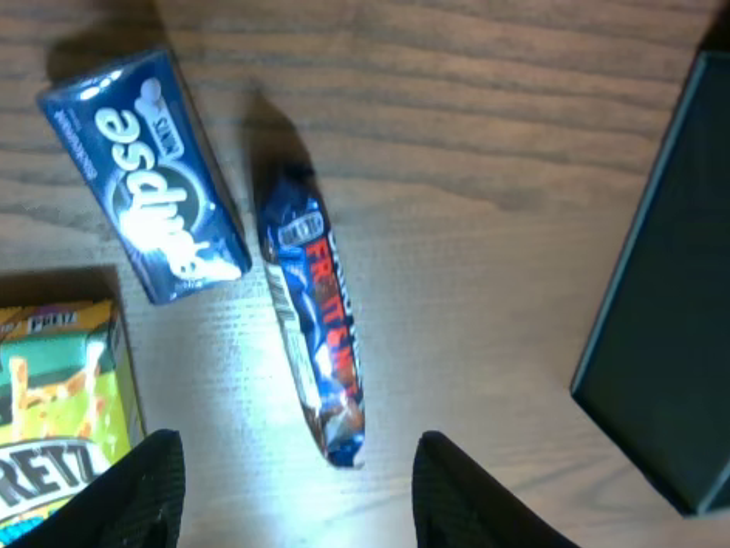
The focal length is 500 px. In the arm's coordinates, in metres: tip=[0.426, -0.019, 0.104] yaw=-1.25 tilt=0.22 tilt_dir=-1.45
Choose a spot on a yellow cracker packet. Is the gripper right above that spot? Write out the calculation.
Yellow cracker packet: at (3, 381)
Where the gripper would land: (235, 252)
Offset right in the picture ~ -0.084 m
Offset up in the picture ~ -0.041 m
Picture right, in the arm's axes = (cos(yaw), sin(yaw)) = (cos(-1.25), sin(-1.25)) = (0.315, -0.949)
Picture up, in the arm's axes = (-sin(yaw), cos(yaw)) = (0.949, 0.315)
Move = offset right * picture right + offset up * picture up = -0.084 * (0.315, -0.949) + (-0.041) * (0.949, 0.315) = (-0.065, 0.067) m
Goal = tip + move = (0.426, -0.019) + (-0.065, 0.067) = (0.361, 0.048) m
Length of the move = sqrt((-0.065)**2 + 0.067**2) = 0.093 m
Lined up (within 0.02 m)? 0.093 >= 0.02, so no
